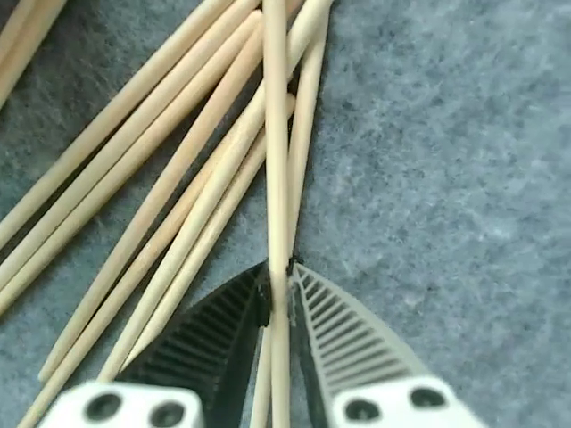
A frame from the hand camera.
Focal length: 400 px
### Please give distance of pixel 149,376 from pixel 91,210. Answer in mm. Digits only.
66

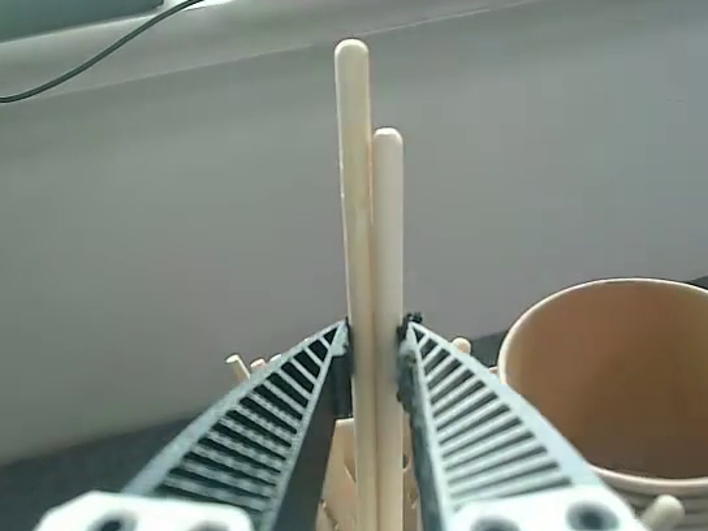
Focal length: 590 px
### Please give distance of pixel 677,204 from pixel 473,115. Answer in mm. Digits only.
185

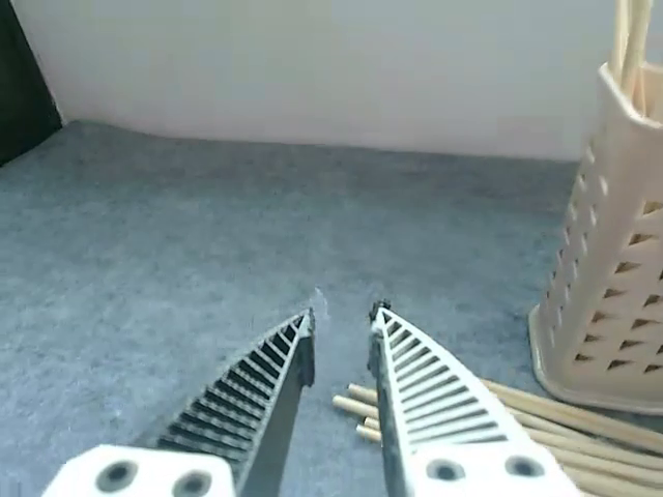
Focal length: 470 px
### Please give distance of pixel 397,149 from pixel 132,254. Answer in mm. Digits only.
275

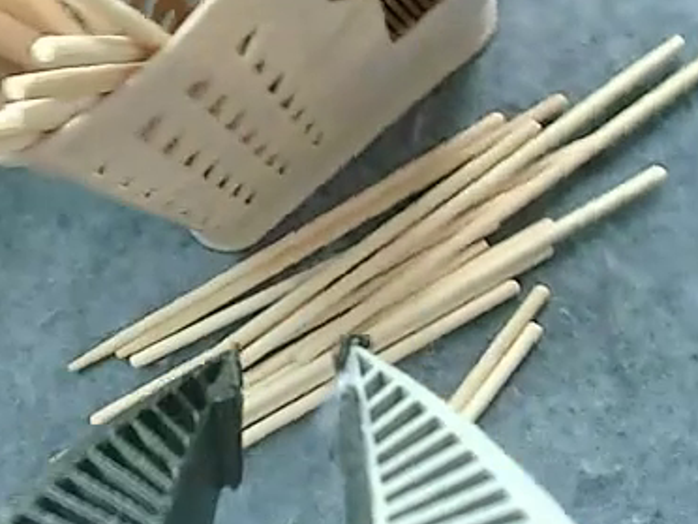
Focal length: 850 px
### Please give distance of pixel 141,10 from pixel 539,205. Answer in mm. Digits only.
154

